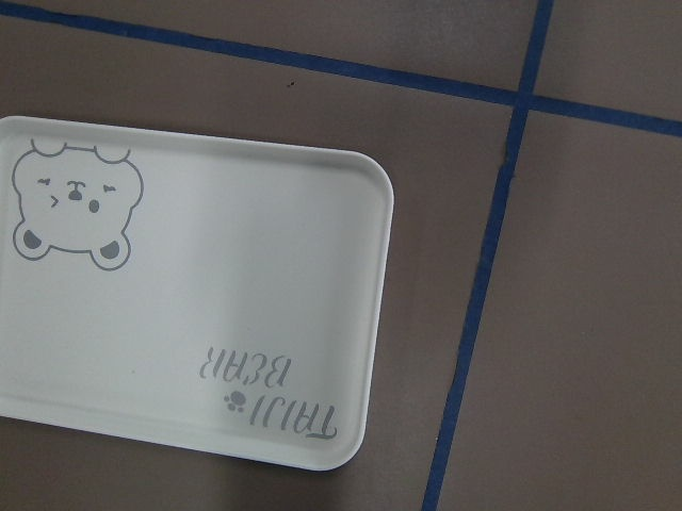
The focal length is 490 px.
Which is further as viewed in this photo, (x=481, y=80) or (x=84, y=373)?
(x=84, y=373)

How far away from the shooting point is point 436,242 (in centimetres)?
34.2

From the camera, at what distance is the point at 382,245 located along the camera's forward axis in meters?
0.34

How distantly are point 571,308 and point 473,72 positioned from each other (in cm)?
17.4

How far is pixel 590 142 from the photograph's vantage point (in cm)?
33.1

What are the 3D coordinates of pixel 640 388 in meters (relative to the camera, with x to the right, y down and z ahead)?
(0.202, 0.091, 0.333)

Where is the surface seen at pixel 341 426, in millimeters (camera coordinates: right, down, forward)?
(-1, 123, 352)

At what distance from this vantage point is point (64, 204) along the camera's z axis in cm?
36.7

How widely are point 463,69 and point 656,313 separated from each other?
21.1 centimetres

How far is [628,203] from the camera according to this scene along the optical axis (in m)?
0.33

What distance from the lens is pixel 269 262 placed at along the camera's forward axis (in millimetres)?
353

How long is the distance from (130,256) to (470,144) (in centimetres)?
25.7

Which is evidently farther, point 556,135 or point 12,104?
point 12,104

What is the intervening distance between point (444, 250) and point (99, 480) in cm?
31.0

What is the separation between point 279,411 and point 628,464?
0.799ft

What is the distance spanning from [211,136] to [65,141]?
0.11 meters

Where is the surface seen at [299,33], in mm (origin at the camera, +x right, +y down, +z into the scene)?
(-30, -156, 347)

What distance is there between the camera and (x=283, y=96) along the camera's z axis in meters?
0.35

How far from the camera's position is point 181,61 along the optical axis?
0.36 meters

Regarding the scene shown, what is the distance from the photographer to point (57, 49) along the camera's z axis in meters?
0.36

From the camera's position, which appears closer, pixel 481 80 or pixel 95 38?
pixel 481 80
